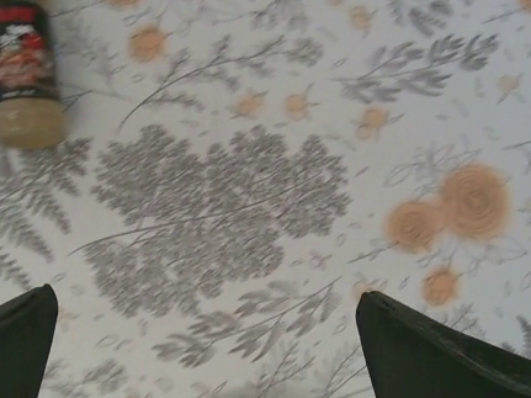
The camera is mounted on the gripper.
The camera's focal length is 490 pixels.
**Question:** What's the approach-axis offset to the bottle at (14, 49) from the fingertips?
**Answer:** It's 137 mm.

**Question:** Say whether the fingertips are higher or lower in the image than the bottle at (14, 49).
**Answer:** The fingertips are lower in the image.

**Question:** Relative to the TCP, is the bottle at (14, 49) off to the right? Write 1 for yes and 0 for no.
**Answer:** 0

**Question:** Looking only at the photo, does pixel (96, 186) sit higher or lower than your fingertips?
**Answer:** Pixel (96, 186) is higher in the photo.

